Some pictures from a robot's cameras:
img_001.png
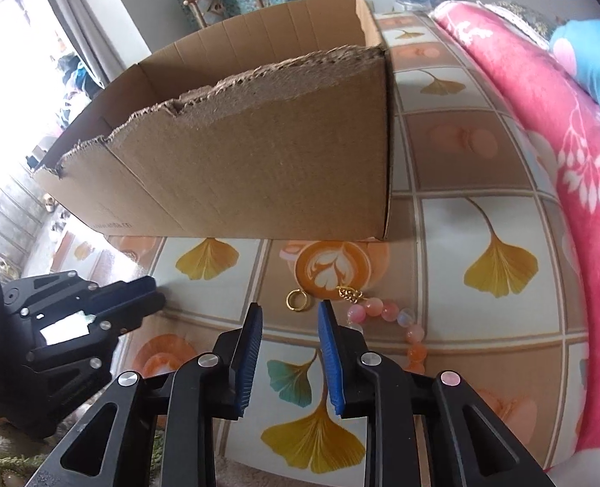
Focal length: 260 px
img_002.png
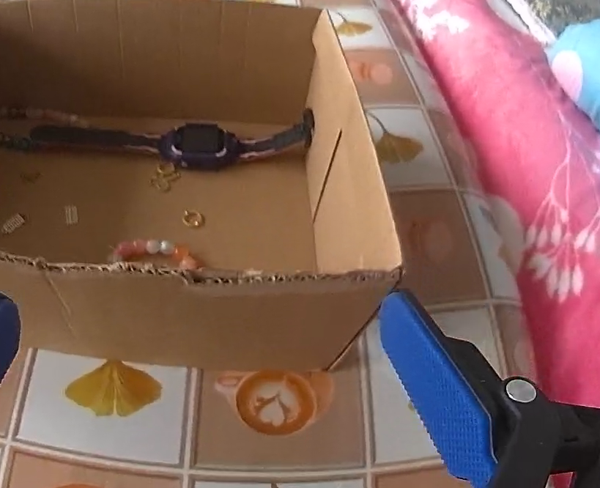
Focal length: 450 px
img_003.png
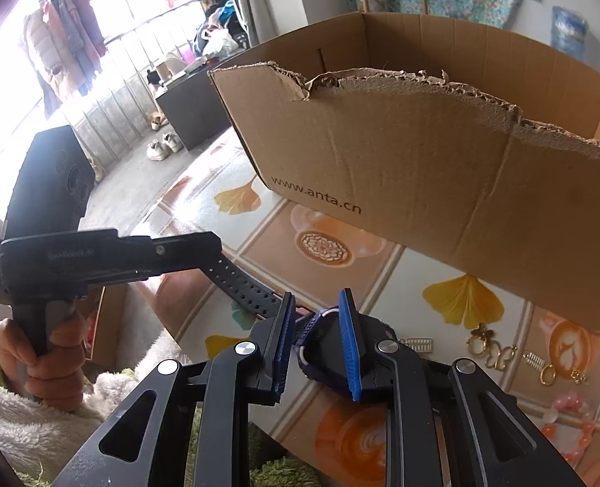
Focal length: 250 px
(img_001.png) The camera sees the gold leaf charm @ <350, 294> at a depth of 15 cm.
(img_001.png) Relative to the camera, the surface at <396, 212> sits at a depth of 17 cm.
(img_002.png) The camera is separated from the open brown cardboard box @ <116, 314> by 16 cm.
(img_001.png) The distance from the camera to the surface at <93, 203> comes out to 17 cm.
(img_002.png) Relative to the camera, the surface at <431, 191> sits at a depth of 31 cm.
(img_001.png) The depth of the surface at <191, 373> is 6 cm.
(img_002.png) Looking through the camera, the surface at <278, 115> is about 33 cm away.
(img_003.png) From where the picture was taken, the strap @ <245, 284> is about 17 cm away.
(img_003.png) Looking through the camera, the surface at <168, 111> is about 108 cm away.
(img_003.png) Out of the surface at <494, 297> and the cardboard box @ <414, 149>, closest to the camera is the cardboard box @ <414, 149>.
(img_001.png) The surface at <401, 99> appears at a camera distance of 22 cm.
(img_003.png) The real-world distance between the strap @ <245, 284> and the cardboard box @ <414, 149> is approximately 14 cm.
